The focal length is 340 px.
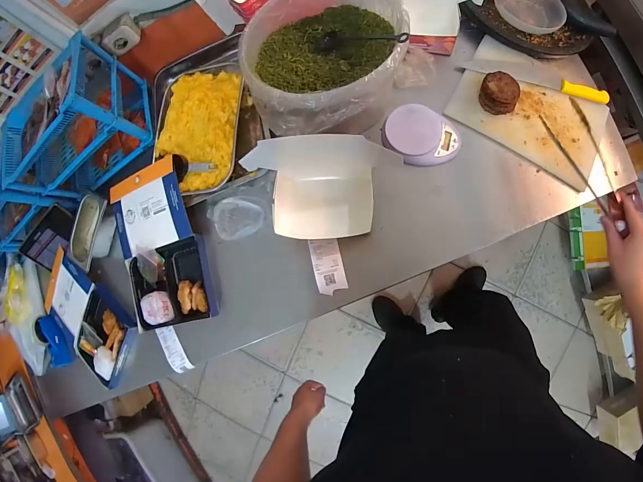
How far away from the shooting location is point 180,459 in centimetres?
154.2

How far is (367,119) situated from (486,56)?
0.31 meters

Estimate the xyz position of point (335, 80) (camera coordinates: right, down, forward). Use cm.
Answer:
(1.0, -25.8, 50.9)

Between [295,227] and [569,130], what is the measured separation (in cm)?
61.8

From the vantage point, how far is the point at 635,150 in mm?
1010

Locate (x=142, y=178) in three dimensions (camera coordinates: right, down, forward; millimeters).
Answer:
(-407, -139, 670)

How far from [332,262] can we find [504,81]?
1.651 ft

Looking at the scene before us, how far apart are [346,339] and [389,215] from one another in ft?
3.27

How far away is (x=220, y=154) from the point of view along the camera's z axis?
671 millimetres

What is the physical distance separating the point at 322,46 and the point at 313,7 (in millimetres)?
91

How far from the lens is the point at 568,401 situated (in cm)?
127.8

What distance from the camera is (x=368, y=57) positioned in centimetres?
50.0

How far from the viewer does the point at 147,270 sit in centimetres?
71.2

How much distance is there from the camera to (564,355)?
131.6 cm

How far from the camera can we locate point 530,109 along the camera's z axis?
58.3cm

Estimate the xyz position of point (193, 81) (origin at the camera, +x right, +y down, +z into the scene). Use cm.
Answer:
(-31.0, -35.5, 67.1)

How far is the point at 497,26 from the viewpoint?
577mm

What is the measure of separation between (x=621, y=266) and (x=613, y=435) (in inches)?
49.58
